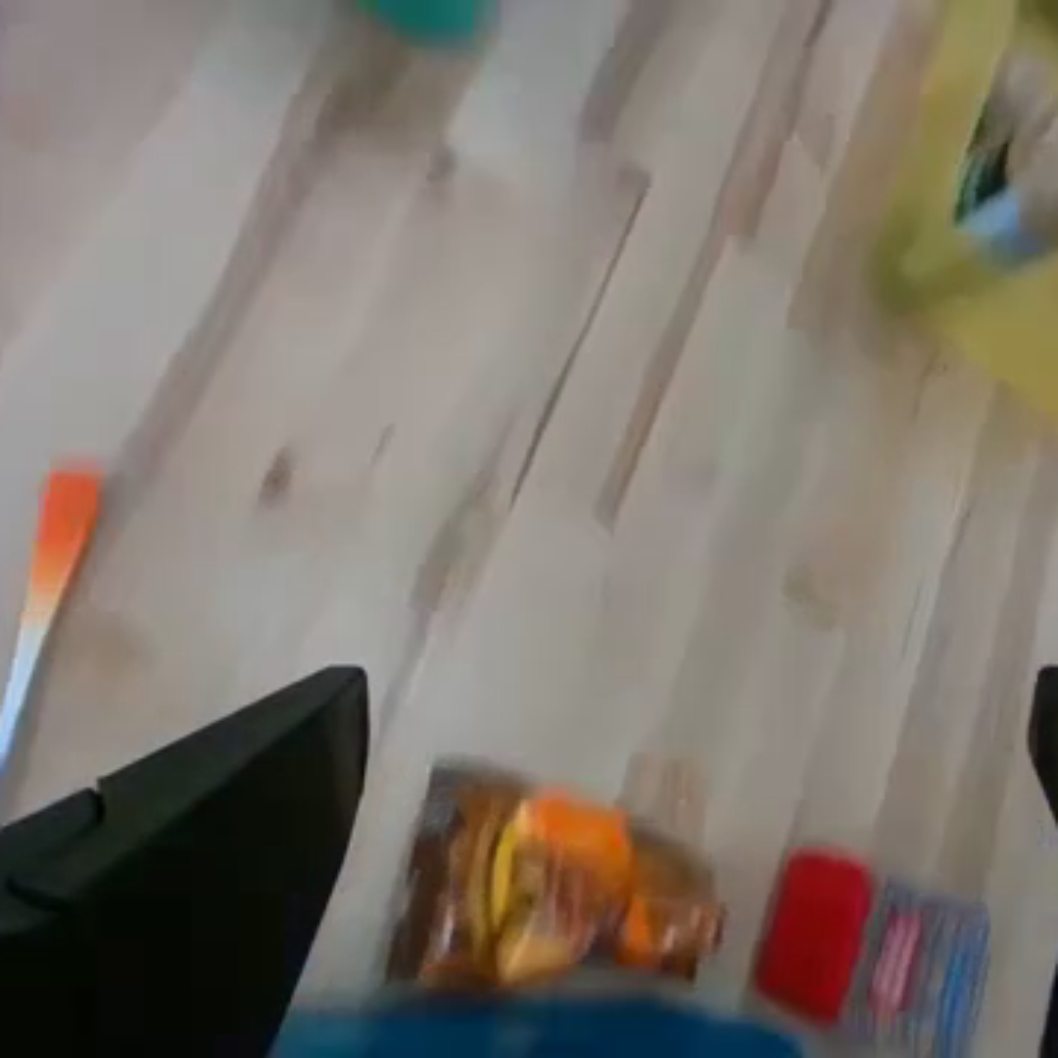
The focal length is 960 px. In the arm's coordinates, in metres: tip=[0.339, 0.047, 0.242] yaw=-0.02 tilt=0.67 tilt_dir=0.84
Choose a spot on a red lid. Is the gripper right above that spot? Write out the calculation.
Red lid: pixel (806, 950)
Spot straight below the gripper: (321, 687)
Gap right in the picture ≈ 0.191 m
Gap up in the picture ≈ -0.107 m
Picture right, in the arm's axes = (cos(yaw), sin(yaw)) = (cos(-0.02), sin(-0.02)) = (1.000, -0.020)
Picture up, in the arm's axes = (-sin(yaw), cos(yaw)) = (0.020, 1.000)
Move = gap right · picture right + gap up · picture up = 0.191 · (1.000, -0.020) + (-0.107) · (0.020, 1.000) = (0.189, -0.111) m
Goal = tip + move = (0.339, 0.047) + (0.189, -0.111) = (0.528, -0.064) m
Distance to move = √(0.189² + (-0.111)²) = 0.219 m
Lined up (within 0.02 m)? 0.219 ≥ 0.02, so no
